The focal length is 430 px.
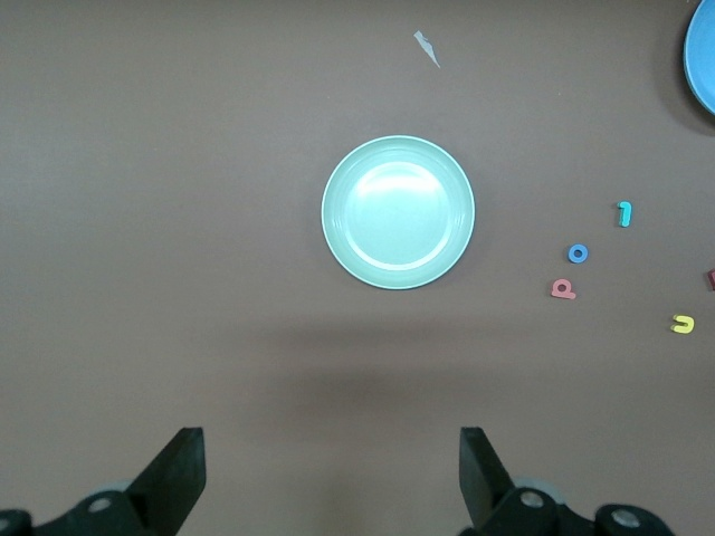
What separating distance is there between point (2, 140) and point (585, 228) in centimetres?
80.8

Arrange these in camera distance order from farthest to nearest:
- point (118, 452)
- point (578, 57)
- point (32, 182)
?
point (118, 452) > point (32, 182) > point (578, 57)

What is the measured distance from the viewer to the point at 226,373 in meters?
0.62

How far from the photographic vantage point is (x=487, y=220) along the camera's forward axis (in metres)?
0.58

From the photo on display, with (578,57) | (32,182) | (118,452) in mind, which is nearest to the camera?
(578,57)

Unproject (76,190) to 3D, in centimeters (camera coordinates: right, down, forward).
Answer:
(-39.8, -11.6, 60.1)

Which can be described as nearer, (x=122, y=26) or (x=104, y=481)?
(x=122, y=26)

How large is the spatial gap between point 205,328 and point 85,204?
0.24 metres

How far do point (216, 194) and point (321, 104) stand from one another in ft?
0.61

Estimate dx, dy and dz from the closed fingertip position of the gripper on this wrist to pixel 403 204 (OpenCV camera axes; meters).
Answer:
(0.067, -0.152, 0.410)

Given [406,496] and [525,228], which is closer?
[525,228]

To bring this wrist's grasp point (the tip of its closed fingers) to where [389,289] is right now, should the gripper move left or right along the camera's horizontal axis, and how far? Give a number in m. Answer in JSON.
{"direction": "right", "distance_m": 0.049}

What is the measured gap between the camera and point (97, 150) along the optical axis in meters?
0.59

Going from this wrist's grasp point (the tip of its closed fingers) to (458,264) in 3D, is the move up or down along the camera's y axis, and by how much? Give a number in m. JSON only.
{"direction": "up", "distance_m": 0.074}

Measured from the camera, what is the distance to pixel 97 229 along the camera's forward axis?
0.61m

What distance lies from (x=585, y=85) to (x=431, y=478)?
575mm

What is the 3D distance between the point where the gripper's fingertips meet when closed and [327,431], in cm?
48.9

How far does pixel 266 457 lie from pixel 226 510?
0.11 m

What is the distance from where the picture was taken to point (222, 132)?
1.909 ft

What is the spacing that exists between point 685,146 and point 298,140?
503 mm

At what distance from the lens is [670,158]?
0.56m

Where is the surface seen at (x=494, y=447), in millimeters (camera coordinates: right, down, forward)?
(190, 248, 613)

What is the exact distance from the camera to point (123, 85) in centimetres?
58.1

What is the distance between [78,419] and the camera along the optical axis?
0.64 m

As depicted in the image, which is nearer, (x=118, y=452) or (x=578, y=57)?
(x=578, y=57)

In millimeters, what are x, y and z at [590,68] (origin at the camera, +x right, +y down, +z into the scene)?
(294, -262, 549)

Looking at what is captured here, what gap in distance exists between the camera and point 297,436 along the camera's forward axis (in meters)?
0.63
